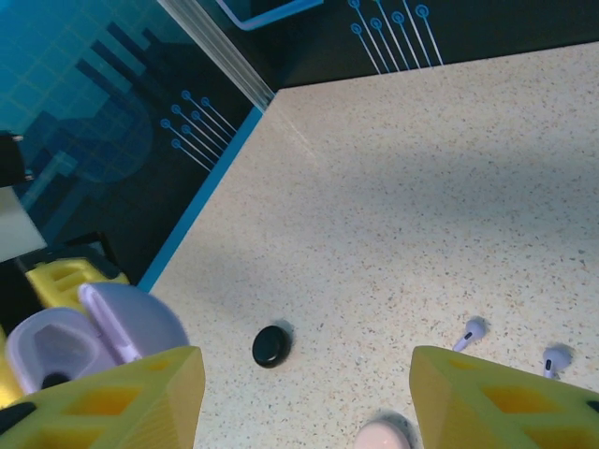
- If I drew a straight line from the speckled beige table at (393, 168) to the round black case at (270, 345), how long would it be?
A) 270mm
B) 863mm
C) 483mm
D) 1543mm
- A)
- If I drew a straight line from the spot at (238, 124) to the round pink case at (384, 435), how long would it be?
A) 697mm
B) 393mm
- A)
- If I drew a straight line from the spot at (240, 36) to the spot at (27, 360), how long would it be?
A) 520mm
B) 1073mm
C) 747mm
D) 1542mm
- C)
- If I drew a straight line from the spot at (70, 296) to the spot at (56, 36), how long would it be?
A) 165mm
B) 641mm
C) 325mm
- B)
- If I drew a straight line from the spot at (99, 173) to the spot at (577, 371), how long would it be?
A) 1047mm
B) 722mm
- B)
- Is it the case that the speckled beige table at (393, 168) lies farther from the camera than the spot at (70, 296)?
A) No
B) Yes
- B)
